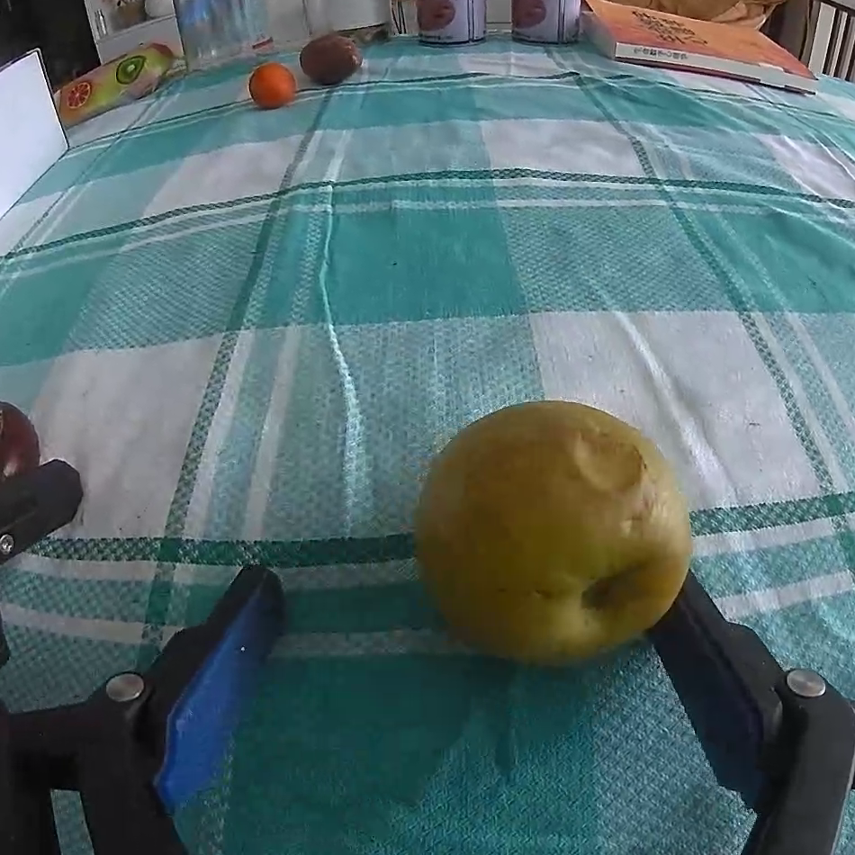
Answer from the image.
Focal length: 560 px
**Question:** If the items were listed from top to bottom as they appear in the image, would the yellow-green fruit at pixel <553, 535> come after the brown fruit at pixel <328, 59>?
**Answer:** yes

**Question:** If objects were handed over in order from the top of the image to the bottom, which of the yellow-green fruit at pixel <553, 535> or the book would be handed over last?
**Answer:** the yellow-green fruit

**Question:** Hauling the book over to the brown fruit at pixel <328, 59>, which side of the book is the trailing side, right or left?
**Answer:** right

**Question:** Suppose the brown fruit at pixel <328, 59> is moved to where the book now sits. Which way does it go in the image, left or right?
**Answer:** right

